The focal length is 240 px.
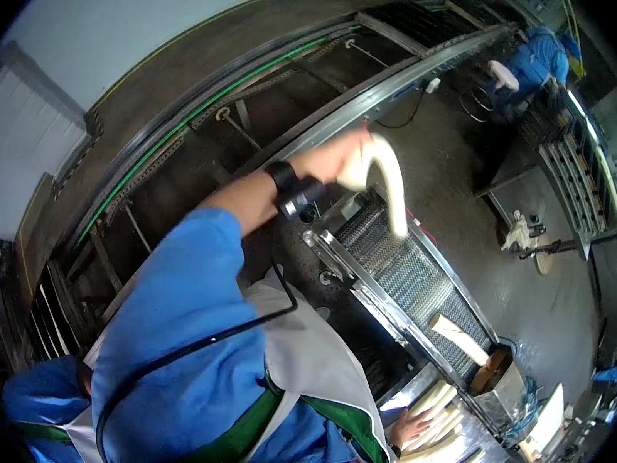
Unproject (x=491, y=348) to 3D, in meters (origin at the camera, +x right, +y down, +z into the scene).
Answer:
(0.643, 0.407, 0.565)

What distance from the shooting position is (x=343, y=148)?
38.4cm

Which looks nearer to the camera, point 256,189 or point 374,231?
point 256,189

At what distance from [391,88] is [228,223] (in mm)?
759

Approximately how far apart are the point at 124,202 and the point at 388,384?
127.4 centimetres

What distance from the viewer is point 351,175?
39.4 centimetres

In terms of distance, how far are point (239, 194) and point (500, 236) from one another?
6.620 ft

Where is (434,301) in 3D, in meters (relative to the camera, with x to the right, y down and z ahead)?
(0.369, 0.203, 0.601)

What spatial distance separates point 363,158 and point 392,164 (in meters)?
0.120

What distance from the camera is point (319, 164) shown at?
0.371 metres

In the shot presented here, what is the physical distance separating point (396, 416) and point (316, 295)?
939 millimetres

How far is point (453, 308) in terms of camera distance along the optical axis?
1.975 feet

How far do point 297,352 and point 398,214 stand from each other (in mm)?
433

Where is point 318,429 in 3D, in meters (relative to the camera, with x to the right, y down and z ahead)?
(0.009, 0.165, 0.146)

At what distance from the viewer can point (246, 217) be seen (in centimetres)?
32.1

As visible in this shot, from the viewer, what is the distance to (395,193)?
1.718 ft

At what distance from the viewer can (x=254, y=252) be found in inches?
52.60

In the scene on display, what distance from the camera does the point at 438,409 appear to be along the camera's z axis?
0.507m

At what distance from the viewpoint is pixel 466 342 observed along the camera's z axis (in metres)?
0.566
